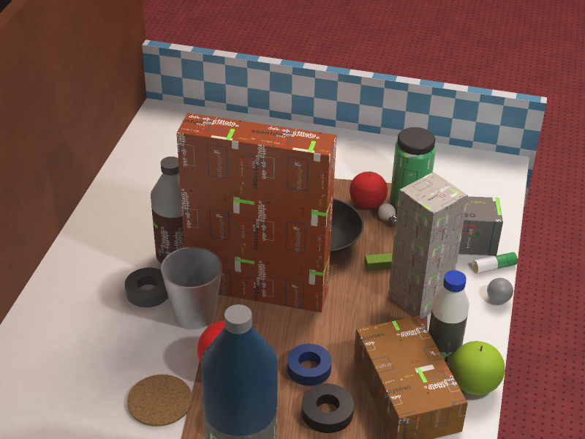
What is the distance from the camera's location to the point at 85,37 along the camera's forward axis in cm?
167.5

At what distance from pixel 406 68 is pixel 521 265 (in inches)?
43.05

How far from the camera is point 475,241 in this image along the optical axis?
1.658 metres

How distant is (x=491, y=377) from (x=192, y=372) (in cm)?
42.1

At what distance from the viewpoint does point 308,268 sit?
4.976 feet

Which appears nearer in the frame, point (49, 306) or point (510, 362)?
point (49, 306)

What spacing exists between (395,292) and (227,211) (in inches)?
11.67

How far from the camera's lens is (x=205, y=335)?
1439 mm

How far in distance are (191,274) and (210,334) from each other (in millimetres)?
151

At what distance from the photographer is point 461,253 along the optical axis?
1.677 metres

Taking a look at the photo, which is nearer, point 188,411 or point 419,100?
point 188,411

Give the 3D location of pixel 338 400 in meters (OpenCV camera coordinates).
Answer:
(0.063, 0.249, 1.416)

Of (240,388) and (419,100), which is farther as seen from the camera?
(419,100)

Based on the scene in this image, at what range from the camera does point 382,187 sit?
1732 mm

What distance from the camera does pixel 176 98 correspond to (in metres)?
2.000

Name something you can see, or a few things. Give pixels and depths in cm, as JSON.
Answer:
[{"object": "cup", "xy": [192, 273], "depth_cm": 155.6}]

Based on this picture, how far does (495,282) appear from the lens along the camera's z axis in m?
1.575

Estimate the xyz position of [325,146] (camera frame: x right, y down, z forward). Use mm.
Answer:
(45, -99, 1394)
